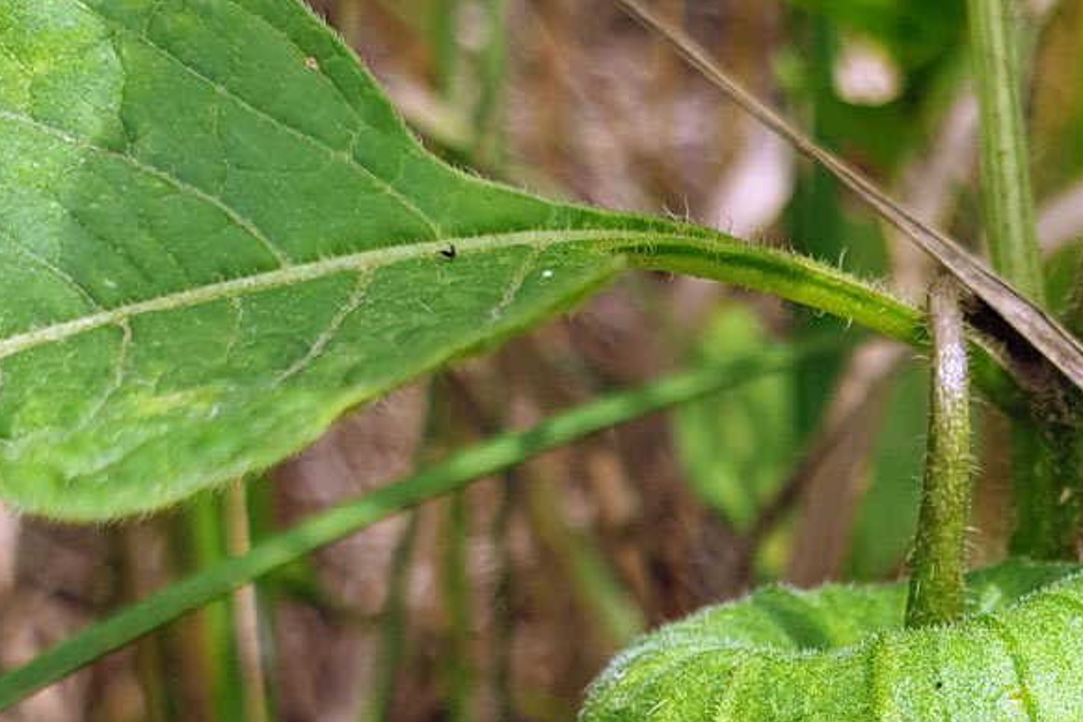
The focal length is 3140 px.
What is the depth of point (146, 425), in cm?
12.2
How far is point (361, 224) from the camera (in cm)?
13.4
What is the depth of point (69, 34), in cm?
13.1
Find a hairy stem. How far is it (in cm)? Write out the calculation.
Pixel: (944, 471)
Edge pixels: (935, 622), (951, 281)
Apparent span = √((951 − 935)² + (622 − 281)²) = 341 px
Physical span ≈ 1.5 cm
Depth = focal length × physical span ÷ apparent span = 3140 × 1.5 ÷ 341 = 13.8 cm
